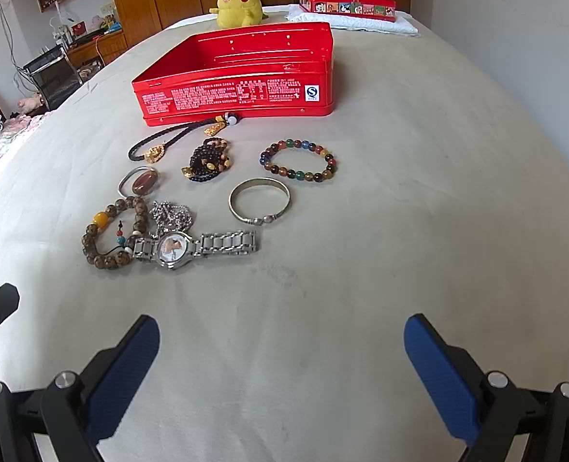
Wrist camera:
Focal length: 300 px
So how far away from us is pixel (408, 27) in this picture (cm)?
59.8 centimetres
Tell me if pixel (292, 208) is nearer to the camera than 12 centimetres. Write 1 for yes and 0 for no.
0
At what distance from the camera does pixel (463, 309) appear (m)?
0.166 metres
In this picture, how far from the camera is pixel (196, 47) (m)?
0.453 metres
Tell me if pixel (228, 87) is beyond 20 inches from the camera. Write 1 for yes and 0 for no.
0
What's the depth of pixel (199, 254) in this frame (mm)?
210 millimetres
